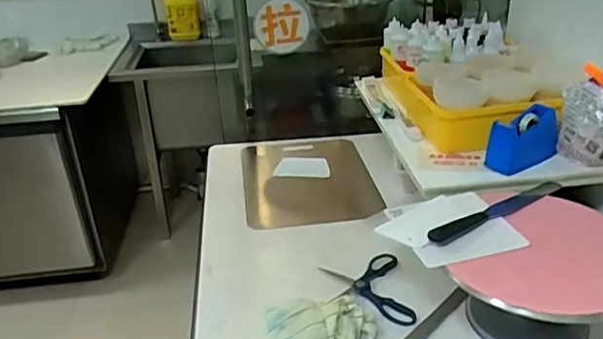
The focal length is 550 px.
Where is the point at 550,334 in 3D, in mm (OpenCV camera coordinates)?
(366, 243, 801)

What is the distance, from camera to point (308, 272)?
941 millimetres

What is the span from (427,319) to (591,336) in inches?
9.24

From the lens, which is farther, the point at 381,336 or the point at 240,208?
the point at 240,208

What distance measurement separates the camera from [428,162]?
1005 millimetres

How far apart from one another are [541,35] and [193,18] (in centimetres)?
180.8

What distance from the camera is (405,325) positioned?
2.767 ft

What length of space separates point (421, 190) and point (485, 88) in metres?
0.298

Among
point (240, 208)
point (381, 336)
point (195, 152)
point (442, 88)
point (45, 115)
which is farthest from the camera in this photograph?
point (195, 152)

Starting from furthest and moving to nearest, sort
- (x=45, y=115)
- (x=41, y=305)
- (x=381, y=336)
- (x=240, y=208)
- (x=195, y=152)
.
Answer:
1. (x=195, y=152)
2. (x=41, y=305)
3. (x=45, y=115)
4. (x=240, y=208)
5. (x=381, y=336)

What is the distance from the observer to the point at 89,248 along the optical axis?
2.416 metres

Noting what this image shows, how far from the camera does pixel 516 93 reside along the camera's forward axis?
3.591 feet

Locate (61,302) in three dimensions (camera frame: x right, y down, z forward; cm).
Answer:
(-100.4, 55.7, 232.9)

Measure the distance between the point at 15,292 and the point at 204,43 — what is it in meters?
1.357

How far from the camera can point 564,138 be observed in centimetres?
97.0

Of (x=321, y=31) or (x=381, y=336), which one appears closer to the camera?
(x=381, y=336)

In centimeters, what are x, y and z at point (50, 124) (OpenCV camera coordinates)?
(-88.9, -16.0, 197.5)

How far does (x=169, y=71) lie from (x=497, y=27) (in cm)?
150.5

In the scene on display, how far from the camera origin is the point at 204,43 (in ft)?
8.202

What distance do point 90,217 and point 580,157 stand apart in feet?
6.781

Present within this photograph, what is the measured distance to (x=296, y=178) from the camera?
127.3 centimetres

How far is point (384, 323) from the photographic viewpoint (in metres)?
0.845

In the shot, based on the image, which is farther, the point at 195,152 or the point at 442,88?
the point at 195,152
